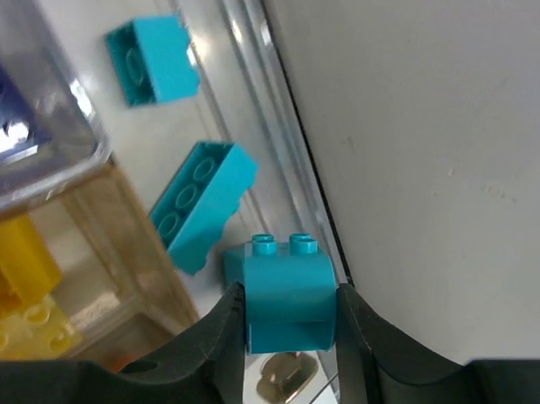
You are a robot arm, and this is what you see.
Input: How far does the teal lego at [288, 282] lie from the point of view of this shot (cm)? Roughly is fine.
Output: 13
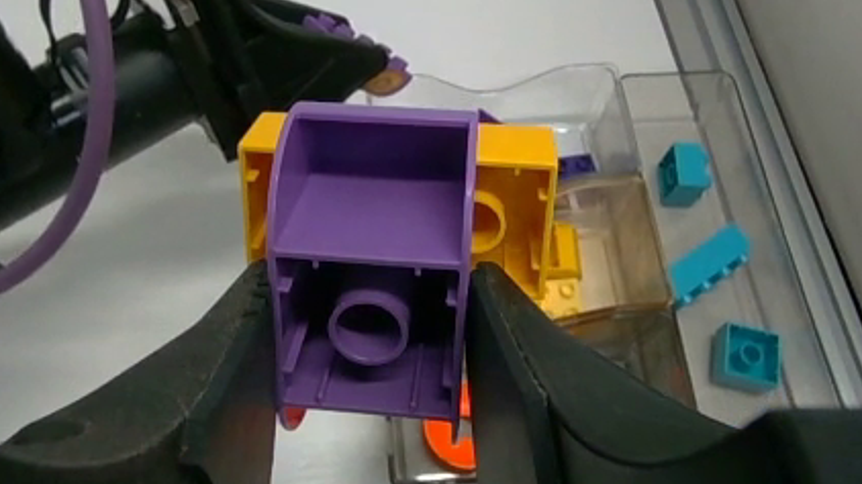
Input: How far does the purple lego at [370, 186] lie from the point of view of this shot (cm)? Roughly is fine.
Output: 14
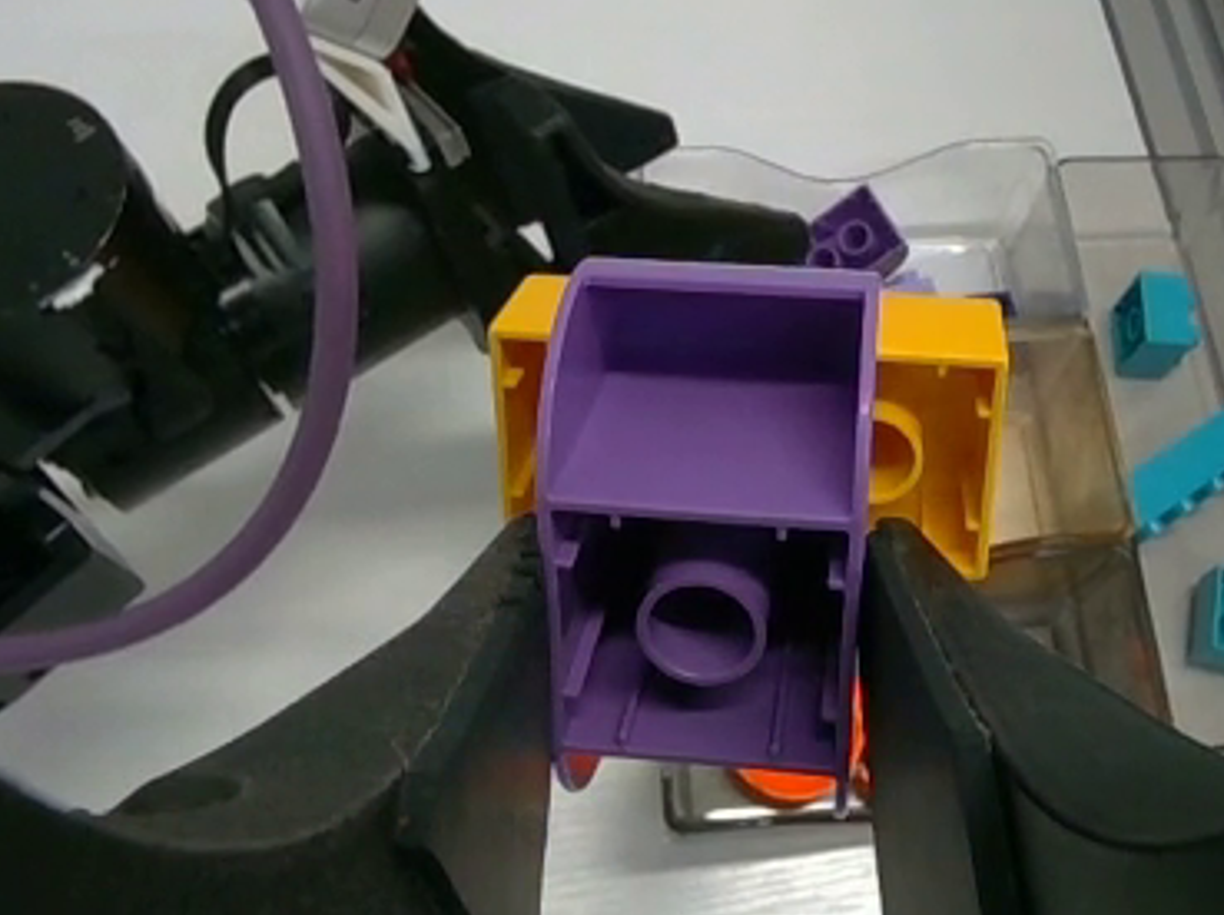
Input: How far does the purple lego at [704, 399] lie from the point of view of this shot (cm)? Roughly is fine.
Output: 13
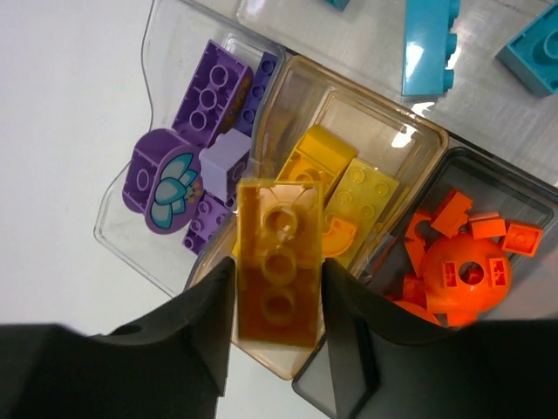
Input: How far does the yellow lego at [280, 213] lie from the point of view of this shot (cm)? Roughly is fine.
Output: 13
